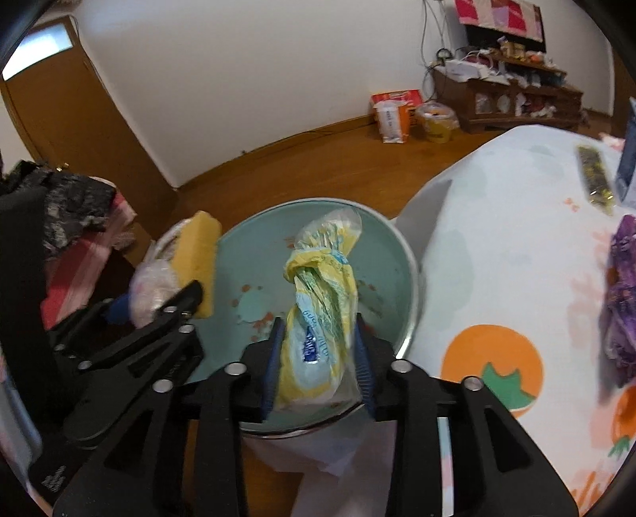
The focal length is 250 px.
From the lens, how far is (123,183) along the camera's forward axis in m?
1.330

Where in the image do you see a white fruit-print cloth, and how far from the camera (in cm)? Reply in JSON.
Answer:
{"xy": [517, 247], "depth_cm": 12.8}

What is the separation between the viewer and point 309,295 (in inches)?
4.84

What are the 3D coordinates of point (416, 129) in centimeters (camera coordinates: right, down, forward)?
(68.5, -88.2, 137.6)

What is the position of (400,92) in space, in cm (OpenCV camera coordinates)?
(60.2, -117.4, 134.5)

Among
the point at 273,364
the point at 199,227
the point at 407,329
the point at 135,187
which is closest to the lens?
the point at 273,364

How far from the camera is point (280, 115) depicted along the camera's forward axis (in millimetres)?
1611

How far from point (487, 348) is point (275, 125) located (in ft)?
6.430

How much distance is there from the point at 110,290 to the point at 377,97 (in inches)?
71.45

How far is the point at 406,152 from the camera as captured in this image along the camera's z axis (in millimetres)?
1299

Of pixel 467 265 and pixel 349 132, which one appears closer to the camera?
pixel 467 265

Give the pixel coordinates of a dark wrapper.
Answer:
[594,175]

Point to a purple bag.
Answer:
[624,290]

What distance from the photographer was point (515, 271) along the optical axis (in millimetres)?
119

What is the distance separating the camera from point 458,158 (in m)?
1.134

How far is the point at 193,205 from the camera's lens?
5.758 feet

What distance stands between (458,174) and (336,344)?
0.194 m

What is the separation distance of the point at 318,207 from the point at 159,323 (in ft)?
0.609

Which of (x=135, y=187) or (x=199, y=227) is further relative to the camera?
(x=135, y=187)

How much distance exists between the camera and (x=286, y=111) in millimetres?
1594

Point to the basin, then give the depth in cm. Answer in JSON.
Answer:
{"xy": [254, 255], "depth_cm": 28.7}
